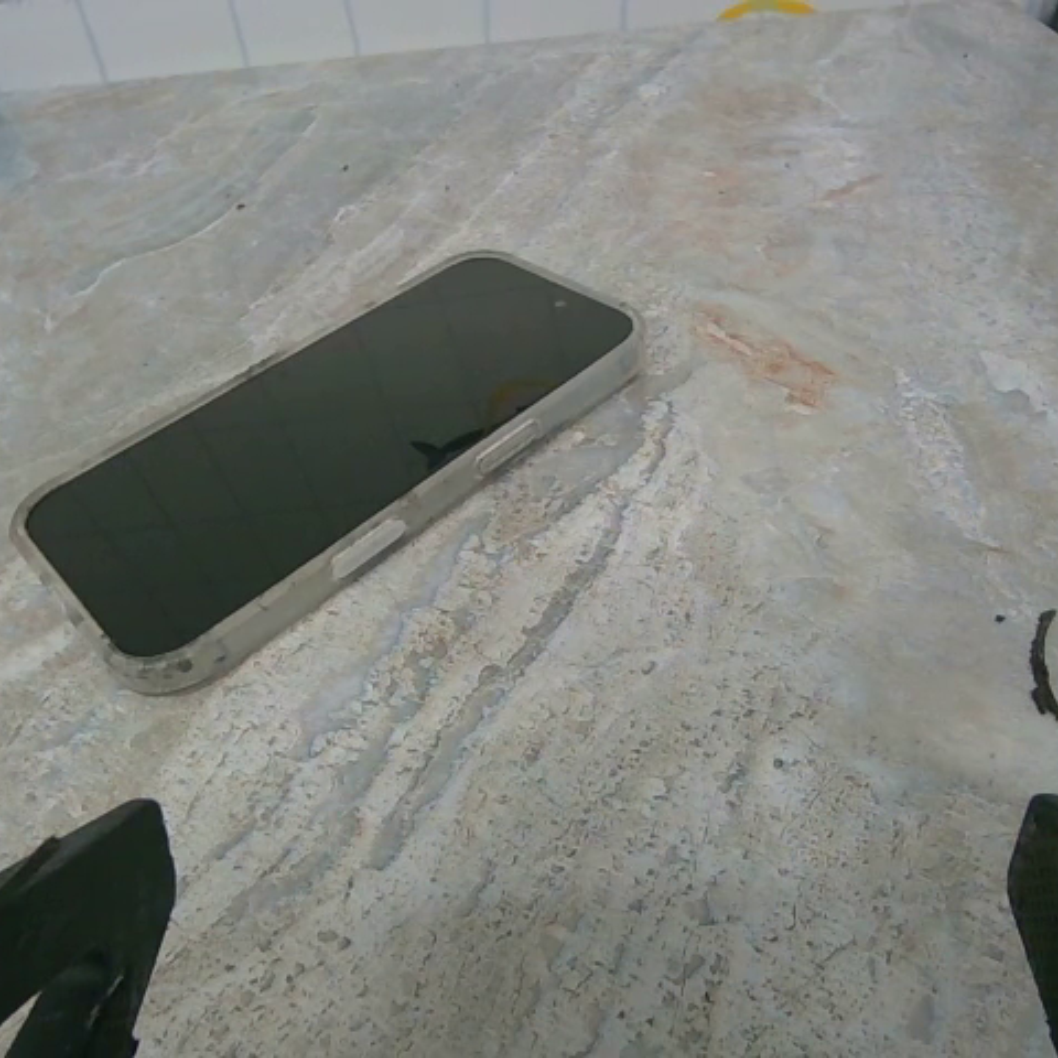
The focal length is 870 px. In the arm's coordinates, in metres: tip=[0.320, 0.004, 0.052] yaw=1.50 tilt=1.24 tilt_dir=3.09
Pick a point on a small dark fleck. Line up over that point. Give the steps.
Small dark fleck: pixel (1045, 662)
Where the gripper would land: (615, 984)
Error right in the picture ≈ 0.082 m
Error up in the picture ≈ 0.054 m
Picture right, in the arm's axes = (cos(yaw), sin(yaw)) = (cos(1.50), sin(1.50)) = (0.071, 0.997)
Picture up, in the arm's axes = (-sin(yaw), cos(yaw)) = (-0.997, 0.071)
Move = error right × picture right + error up × picture up = 0.082 × (0.071, 0.997) + 0.054 × (-0.997, 0.071) = (-0.048, 0.086) m
Goal = tip + move = (0.320, 0.004) + (-0.048, 0.086) = (0.272, 0.090) m
Distance to move = √((-0.048)² + 0.086²) = 0.098 m
Lined up before moving (within 0.02 m)? 0.098 ≥ 0.02, so no
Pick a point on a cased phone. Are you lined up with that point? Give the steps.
Cased phone: pixel (336, 452)
Where the gripper would land: (615, 984)
Error right in the picture ≈ -0.061 m
Error up in the picture ≈ 0.112 m
Picture right, in the arm's axes = (cos(yaw), sin(yaw)) = (cos(1.50), sin(1.50)) = (0.071, 0.997)
Picture up, in the arm's axes = (-sin(yaw), cos(yaw)) = (-0.997, 0.071)
Move = error right × picture right + error up × picture up = -0.061 × (0.071, 0.997) + 0.112 × (-0.997, 0.071) = (-0.116, -0.053) m
Goal = tip + move = (0.320, 0.004) + (-0.116, -0.053) = (0.204, -0.049) m
Distance to move = √((-0.116)² + (-0.053)²) = 0.128 m
Lined up (within 0.02 m)? 0.128 ≥ 0.02, so no
